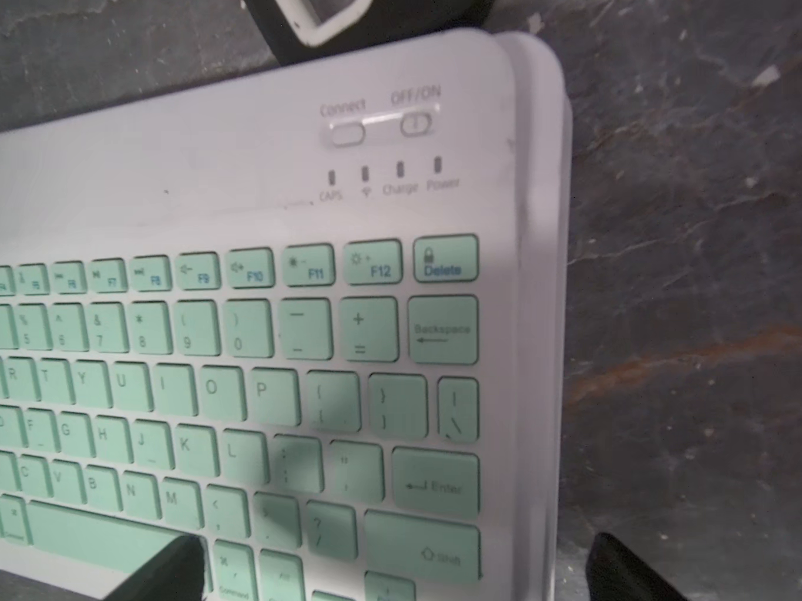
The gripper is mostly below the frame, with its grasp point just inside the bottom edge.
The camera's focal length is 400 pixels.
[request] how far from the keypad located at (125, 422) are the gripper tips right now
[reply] ~9.3 cm
